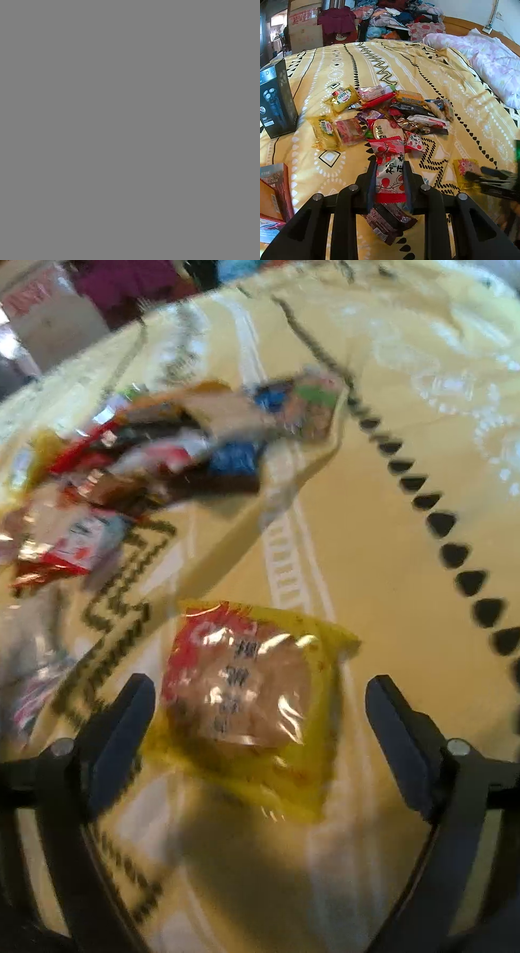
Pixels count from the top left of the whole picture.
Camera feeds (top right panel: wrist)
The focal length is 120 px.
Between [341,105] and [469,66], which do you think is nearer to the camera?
[341,105]

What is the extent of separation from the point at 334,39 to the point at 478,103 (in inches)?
61.22

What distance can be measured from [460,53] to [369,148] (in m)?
0.719

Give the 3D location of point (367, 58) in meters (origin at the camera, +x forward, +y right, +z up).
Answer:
(0.618, -0.129, 0.410)

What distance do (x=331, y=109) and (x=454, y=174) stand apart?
0.353 meters

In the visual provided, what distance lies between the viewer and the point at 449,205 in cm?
6.0

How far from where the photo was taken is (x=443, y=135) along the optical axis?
32.0 cm

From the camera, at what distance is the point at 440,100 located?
40.3 centimetres

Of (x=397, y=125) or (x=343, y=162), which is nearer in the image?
(x=343, y=162)

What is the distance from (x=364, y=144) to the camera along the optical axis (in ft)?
0.880

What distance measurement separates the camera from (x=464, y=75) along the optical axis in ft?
1.672

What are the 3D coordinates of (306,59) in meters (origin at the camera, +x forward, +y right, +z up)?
(0.578, -0.549, 0.470)

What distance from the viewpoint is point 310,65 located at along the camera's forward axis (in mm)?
512

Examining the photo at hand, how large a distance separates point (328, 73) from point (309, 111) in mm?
245

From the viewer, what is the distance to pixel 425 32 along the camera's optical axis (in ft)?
3.067

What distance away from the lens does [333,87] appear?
390mm

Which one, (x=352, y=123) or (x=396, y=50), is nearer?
(x=352, y=123)

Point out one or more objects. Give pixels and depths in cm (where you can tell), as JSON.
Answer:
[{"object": "bedspread", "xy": [432, 66], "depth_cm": 61.7}, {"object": "black box", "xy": [275, 100]}]
